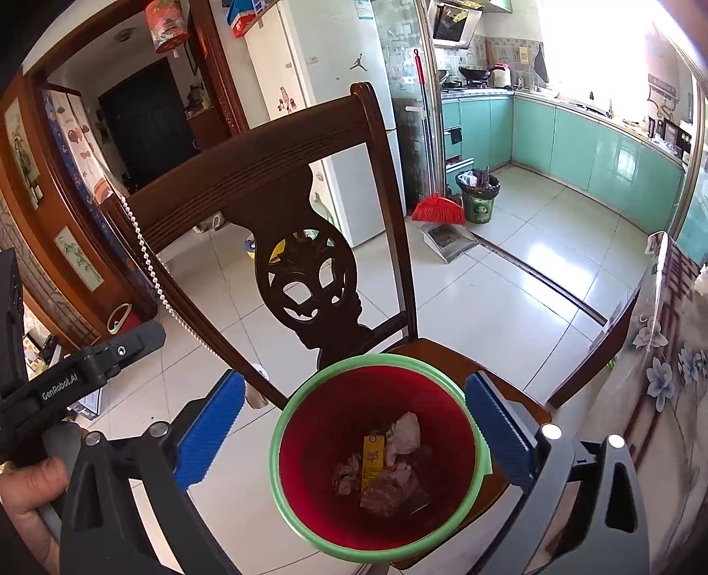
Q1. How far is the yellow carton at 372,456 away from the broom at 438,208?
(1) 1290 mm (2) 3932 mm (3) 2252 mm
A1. 1

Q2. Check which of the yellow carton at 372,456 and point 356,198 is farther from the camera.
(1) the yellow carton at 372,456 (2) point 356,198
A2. 2

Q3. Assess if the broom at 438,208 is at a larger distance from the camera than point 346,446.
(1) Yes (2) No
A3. 1

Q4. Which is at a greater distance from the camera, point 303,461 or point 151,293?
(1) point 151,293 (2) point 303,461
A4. 1

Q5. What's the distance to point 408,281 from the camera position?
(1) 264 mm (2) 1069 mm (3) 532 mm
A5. 3

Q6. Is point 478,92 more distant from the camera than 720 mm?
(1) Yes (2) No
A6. 1

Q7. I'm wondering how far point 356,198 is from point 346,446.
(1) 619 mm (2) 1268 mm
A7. 2

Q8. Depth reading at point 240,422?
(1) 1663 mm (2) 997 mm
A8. 2

